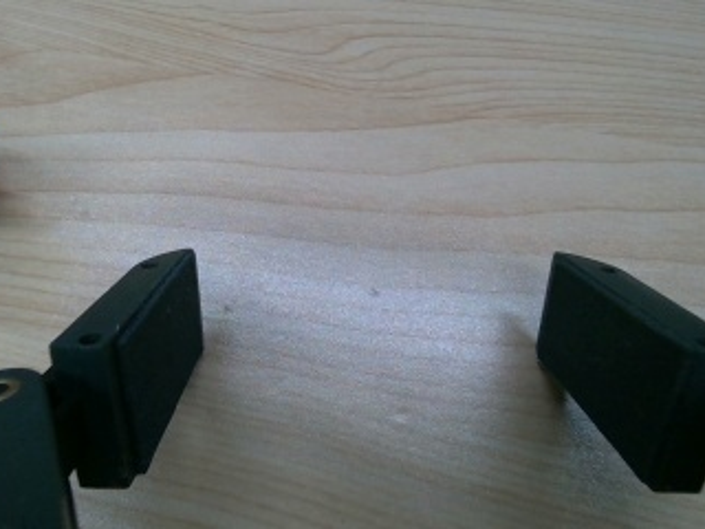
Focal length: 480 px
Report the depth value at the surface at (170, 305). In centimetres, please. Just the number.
8
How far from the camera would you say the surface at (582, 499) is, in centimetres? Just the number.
9
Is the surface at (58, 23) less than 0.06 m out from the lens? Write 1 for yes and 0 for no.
0
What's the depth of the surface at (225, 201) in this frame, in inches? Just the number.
5
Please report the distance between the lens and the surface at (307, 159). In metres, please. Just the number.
0.13
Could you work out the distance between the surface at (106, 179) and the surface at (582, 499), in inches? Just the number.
5
